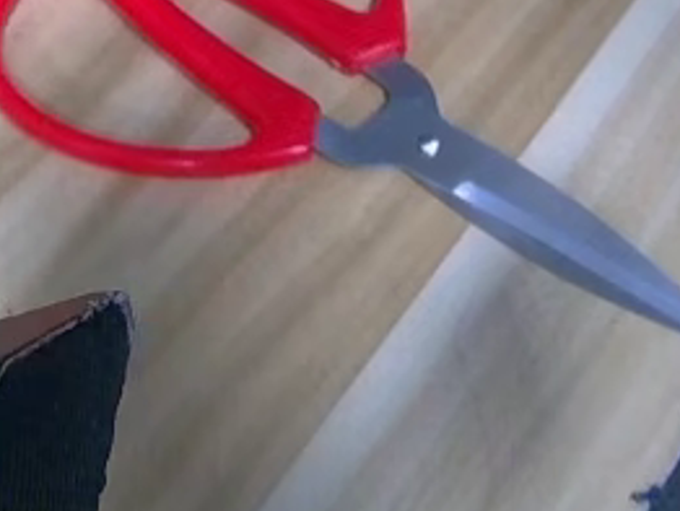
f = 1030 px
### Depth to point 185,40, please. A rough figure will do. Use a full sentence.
The estimated depth of point 185,40 from the camera is 0.21 meters.

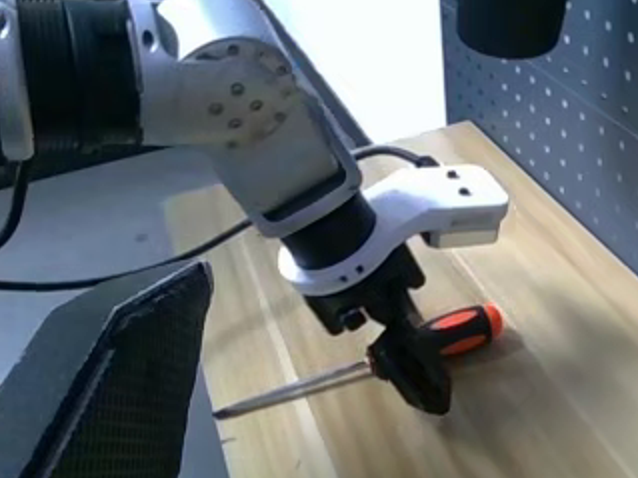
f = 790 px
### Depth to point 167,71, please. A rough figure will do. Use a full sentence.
The estimated depth of point 167,71 from the camera is 0.32 meters.

